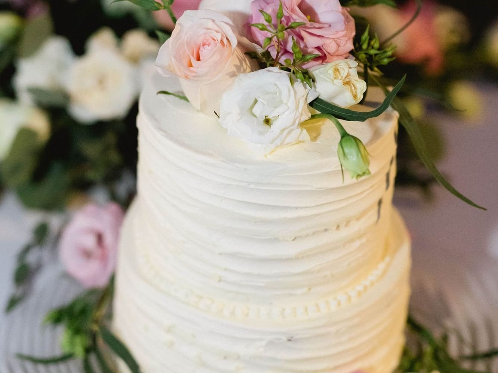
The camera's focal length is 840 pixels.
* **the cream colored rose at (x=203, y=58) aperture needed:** 57 millimetres
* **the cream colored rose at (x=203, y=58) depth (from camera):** 455 millimetres
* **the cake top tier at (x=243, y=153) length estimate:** 145 millimetres
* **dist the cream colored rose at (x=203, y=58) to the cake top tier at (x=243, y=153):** 59 millimetres
